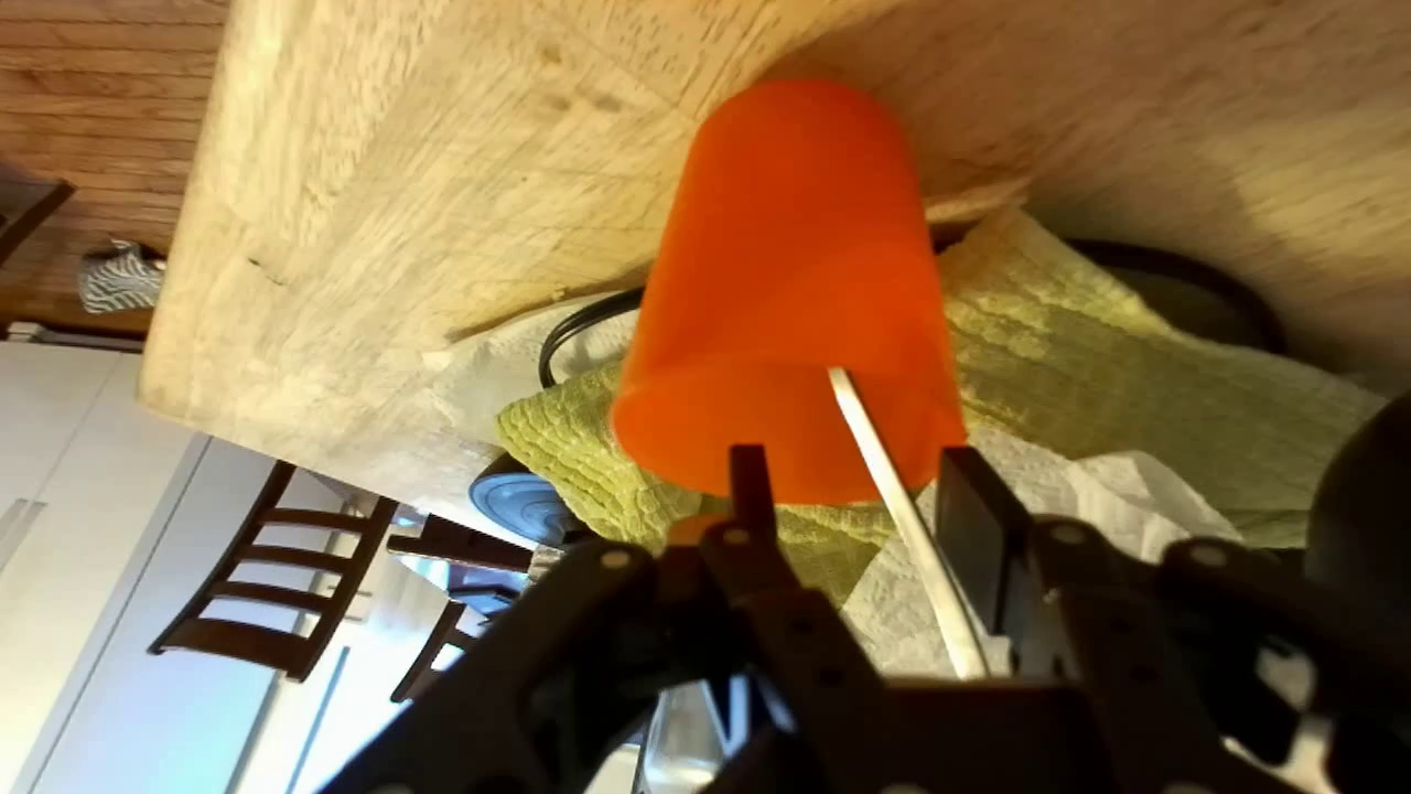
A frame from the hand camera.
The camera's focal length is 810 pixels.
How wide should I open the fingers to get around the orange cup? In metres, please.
0.063

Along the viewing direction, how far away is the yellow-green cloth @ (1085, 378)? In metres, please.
0.237

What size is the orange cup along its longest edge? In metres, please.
0.100

